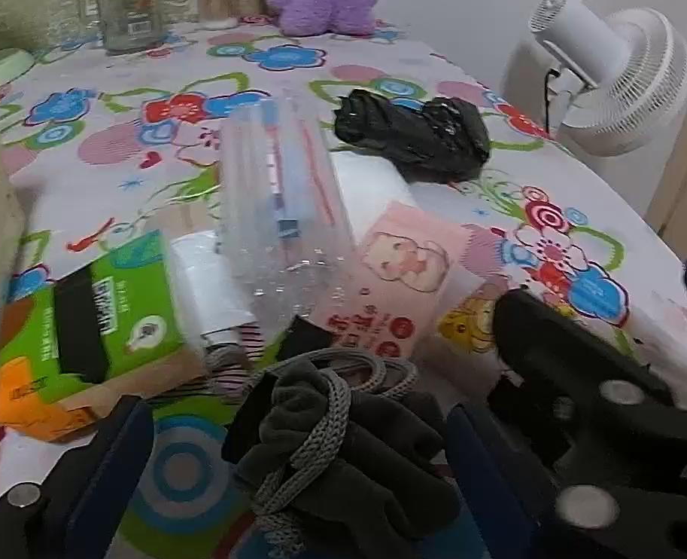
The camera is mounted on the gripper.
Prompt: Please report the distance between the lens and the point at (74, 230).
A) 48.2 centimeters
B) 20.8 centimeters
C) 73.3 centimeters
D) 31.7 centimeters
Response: B

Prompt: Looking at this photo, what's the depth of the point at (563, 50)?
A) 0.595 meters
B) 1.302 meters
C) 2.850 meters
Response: A

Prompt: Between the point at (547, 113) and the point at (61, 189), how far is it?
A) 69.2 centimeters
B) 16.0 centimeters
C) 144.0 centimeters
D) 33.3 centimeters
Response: A

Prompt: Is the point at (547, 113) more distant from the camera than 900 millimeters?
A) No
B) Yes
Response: A

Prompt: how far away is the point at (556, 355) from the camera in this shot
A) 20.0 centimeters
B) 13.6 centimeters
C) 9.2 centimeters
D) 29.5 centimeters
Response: C

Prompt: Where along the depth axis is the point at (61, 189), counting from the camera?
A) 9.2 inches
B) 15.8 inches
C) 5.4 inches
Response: A

